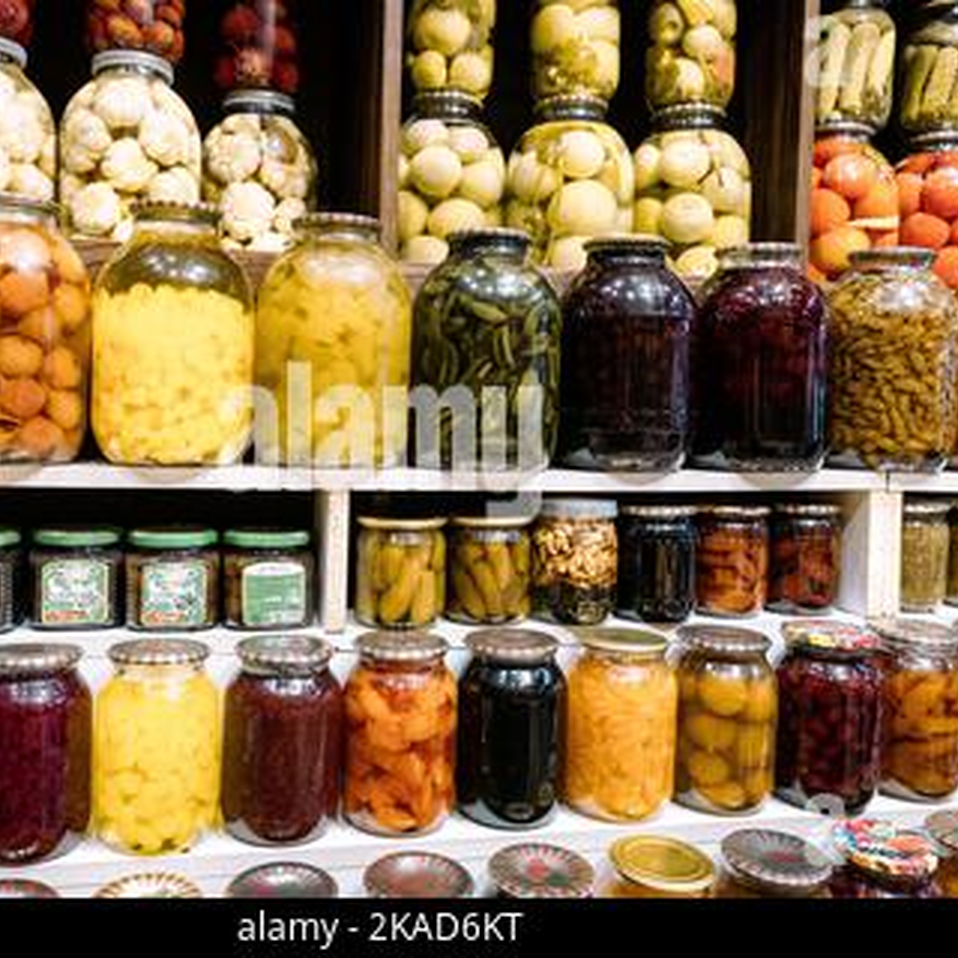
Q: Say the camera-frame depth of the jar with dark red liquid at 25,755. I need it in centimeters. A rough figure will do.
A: Approximately 101 cm
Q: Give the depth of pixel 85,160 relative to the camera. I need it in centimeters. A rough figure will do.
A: Approximately 115 cm
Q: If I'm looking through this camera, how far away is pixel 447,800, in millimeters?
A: Approximately 1110 mm
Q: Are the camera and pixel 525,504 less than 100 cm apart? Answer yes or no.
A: No
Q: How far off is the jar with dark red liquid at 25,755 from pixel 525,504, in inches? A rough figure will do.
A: Approximately 20 in
